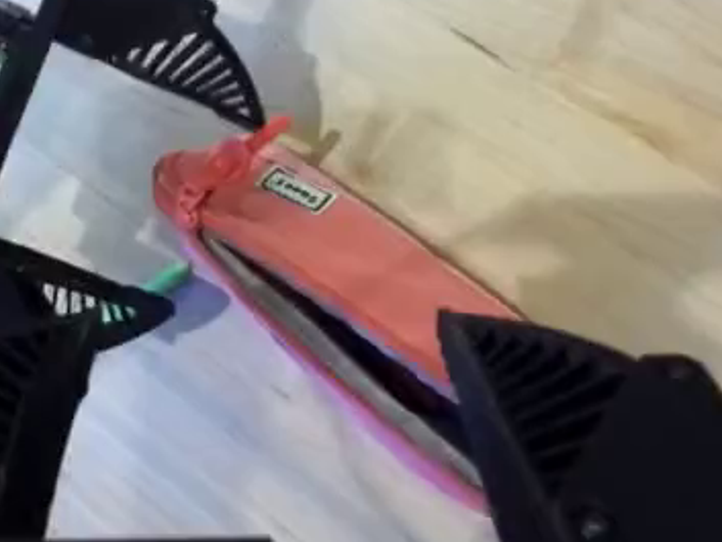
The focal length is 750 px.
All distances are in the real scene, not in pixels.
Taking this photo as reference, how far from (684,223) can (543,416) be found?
26.9cm

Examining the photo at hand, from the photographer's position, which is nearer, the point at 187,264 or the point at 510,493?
the point at 510,493

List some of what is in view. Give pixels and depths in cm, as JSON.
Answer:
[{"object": "bag", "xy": [356, 283], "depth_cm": 30.9}]

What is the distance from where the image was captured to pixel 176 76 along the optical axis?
302 millimetres

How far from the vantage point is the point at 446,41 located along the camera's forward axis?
0.392 metres

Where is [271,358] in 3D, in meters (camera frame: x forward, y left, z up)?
(0.418, 0.051, -0.049)

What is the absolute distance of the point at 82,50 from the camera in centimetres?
26.9

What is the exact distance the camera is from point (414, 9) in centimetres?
39.4

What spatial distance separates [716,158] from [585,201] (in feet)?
0.196

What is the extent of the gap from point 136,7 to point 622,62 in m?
0.235

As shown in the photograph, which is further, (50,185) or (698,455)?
(50,185)

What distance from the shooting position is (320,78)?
15.89 inches

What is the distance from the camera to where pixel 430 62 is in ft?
1.292

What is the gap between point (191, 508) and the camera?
0.432m

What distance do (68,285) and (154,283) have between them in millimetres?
96

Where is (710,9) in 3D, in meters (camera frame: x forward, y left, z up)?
(0.371, -0.161, 0.122)

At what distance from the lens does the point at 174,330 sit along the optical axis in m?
0.427

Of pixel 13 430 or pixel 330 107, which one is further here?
pixel 330 107
